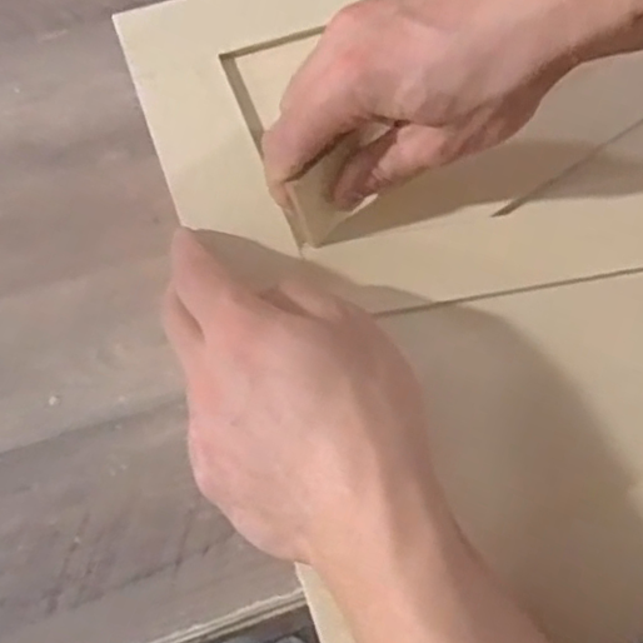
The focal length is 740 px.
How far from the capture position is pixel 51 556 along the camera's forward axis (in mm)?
470

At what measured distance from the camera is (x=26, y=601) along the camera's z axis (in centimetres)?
46.2

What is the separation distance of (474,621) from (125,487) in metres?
0.30

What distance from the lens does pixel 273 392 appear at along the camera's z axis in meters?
0.28

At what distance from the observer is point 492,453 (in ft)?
1.04

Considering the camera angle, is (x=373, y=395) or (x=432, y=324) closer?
(x=373, y=395)

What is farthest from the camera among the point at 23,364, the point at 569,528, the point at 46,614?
the point at 23,364

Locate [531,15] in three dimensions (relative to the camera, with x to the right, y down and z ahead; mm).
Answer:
(76, -110, 251)

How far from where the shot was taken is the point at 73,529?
476 millimetres

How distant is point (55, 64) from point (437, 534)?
522 millimetres

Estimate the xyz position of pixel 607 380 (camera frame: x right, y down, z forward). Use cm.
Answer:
(12.8, 2.6, 32.3)

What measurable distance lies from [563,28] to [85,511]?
15.34 inches

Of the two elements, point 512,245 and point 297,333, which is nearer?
point 297,333

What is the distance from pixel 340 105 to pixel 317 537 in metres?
0.16

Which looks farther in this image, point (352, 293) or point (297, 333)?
point (352, 293)

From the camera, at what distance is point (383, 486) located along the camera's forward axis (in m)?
0.25

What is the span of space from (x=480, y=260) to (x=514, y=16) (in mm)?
124

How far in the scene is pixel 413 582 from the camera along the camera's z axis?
0.24 meters

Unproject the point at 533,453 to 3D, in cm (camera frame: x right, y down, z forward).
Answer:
(9.1, 5.6, 31.4)

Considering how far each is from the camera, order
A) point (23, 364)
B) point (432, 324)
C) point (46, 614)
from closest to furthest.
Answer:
point (432, 324)
point (46, 614)
point (23, 364)

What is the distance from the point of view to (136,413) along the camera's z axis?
503 mm

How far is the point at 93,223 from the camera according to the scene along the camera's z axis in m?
0.56

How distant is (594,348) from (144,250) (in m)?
0.34
